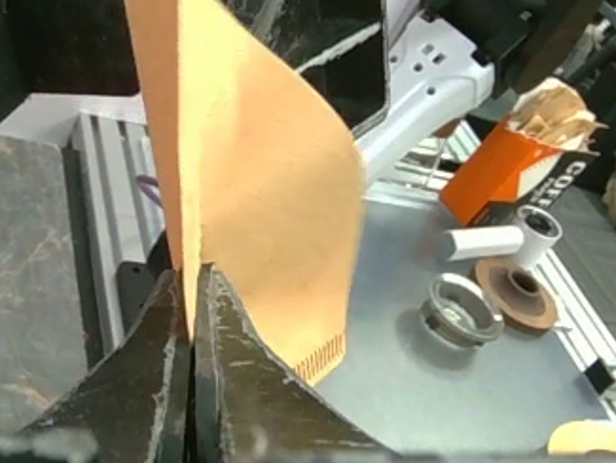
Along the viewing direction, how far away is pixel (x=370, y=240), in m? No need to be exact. 0.88 m
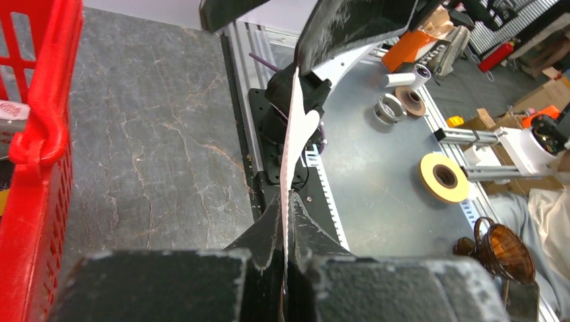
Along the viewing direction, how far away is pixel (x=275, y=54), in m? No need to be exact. 0.65 m
